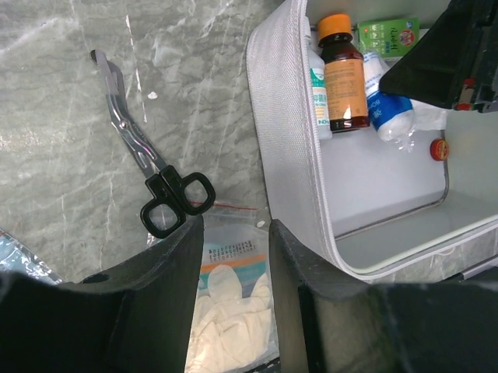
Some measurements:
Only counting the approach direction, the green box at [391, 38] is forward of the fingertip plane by 21.7 cm.
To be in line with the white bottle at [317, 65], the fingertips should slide 5.8 cm right.
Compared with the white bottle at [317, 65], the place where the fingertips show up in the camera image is lower.
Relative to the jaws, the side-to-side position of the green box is 14.2 cm right.
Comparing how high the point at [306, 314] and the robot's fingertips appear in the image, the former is lower.
